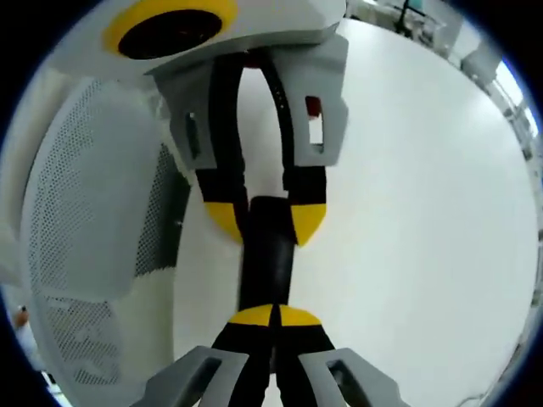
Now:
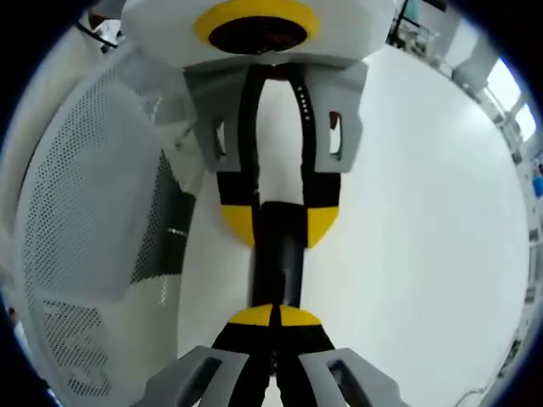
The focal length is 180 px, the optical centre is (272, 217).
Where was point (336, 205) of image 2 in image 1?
[323, 201]
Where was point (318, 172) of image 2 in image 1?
[299, 166]
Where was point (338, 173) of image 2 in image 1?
[322, 166]
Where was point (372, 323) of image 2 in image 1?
[368, 324]
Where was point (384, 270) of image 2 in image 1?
[382, 268]
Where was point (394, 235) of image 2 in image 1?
[394, 231]
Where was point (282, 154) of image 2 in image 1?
[273, 148]
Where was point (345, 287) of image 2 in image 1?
[339, 286]
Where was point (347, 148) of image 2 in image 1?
[330, 138]
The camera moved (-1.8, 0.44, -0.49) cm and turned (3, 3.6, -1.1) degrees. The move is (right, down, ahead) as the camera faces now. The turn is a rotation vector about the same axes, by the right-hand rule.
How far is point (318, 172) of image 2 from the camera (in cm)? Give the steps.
In image 1: (299, 166)
Lens distortion: small
With the camera's turn undone = (299, 166) rotated by (-3, -3.6, 1.1) degrees = (288, 177)
Disparity in x = 288 - 318 = -30 px
Pixels from centre = 288 - 272 = 16 px
Depth = (focal length * move right - pixels from centre * move ahead) / disparity = (180 * (-1.8) - 16 * (-0.49)) / (-30) = (-324 - (-7.84)) / (-30) = -316.16 / (-30) = 10.5 cm
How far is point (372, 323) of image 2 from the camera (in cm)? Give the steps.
In image 1: (368, 324)
Lens distortion: too large to triangulate
Depth: about 12.8 cm
